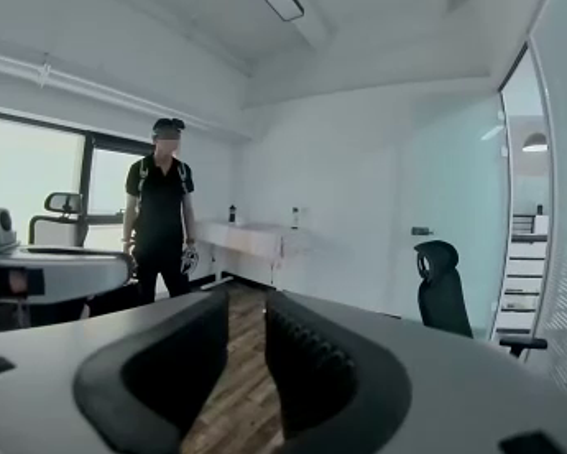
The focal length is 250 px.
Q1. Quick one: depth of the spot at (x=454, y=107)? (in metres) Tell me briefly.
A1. The spot at (x=454, y=107) lies at roughly 2.085 m from the camera.

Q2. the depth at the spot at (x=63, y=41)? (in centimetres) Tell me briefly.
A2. The distance between the lens and the spot at (x=63, y=41) is 121.3 cm.

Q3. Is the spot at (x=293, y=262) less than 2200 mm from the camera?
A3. no

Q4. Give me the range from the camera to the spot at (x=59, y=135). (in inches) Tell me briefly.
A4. From where the picture was taken, the spot at (x=59, y=135) is about 69.8 in away.

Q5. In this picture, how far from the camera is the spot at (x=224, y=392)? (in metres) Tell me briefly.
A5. From the lens, the spot at (x=224, y=392) is about 1.561 m away.

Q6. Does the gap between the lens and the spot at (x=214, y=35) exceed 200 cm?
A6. yes

